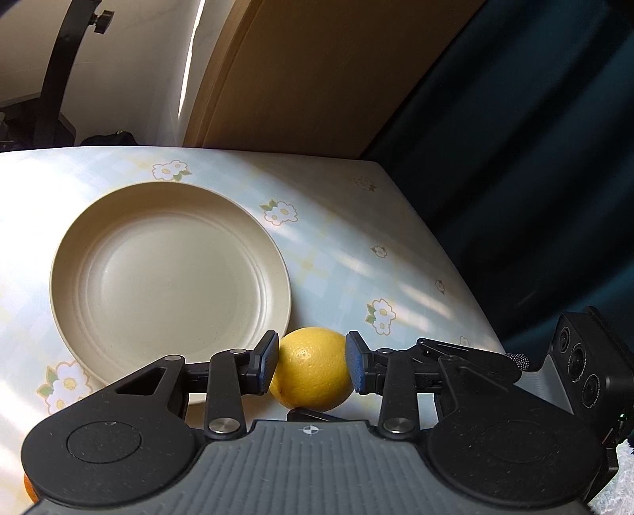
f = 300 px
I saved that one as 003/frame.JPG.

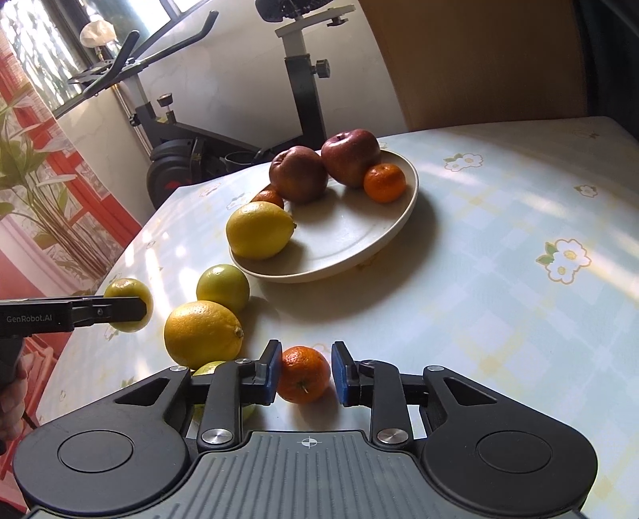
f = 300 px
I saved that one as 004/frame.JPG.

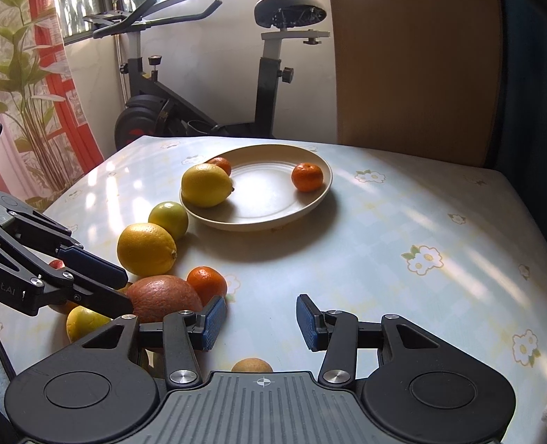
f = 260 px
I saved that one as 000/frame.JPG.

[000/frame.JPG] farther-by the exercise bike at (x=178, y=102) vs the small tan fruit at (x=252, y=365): 0.729 m
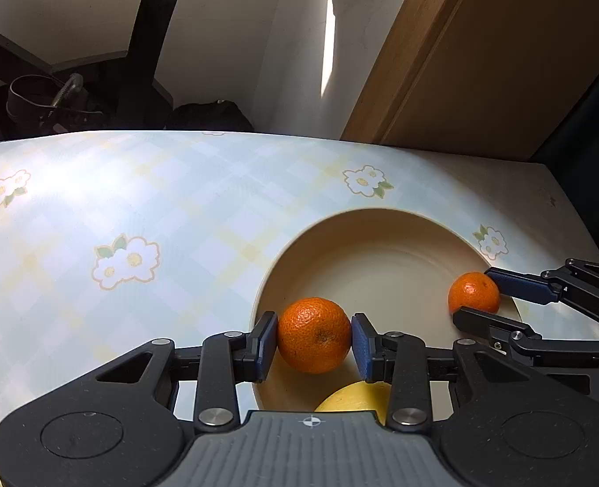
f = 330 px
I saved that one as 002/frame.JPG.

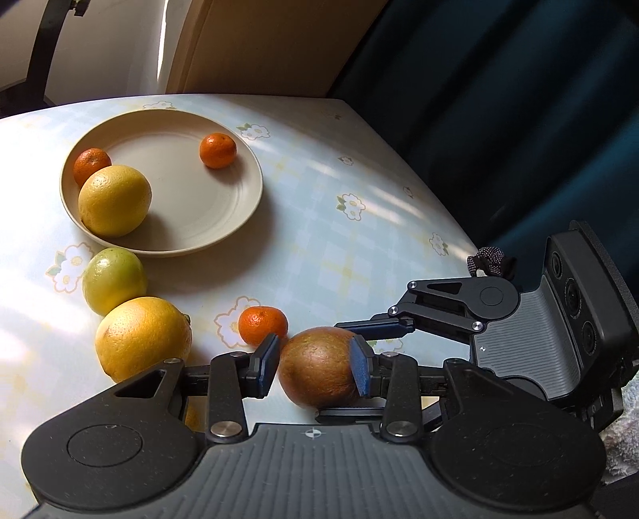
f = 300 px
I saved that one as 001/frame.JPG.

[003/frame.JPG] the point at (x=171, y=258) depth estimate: 0.241 m
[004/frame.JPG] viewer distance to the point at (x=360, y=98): 0.885 m
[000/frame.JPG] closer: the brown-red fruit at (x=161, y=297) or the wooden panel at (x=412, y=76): the brown-red fruit
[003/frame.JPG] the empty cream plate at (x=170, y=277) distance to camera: 0.231 m
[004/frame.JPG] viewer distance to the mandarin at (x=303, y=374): 0.137 m
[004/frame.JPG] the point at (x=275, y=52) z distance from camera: 0.808 m
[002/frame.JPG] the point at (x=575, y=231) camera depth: 0.351 m
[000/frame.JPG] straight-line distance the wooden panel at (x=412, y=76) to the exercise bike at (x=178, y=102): 0.827 m
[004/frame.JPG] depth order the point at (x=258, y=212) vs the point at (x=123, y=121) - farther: the point at (x=123, y=121)
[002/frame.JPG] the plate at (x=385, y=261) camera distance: 0.227 m
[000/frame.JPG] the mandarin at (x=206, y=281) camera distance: 0.206 m
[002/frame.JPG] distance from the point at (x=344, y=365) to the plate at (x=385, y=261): 0.082 m
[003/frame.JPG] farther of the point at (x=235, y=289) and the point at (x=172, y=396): the point at (x=235, y=289)
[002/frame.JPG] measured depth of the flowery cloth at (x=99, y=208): 0.199 m
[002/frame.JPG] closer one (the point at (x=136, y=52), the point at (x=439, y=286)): the point at (x=439, y=286)
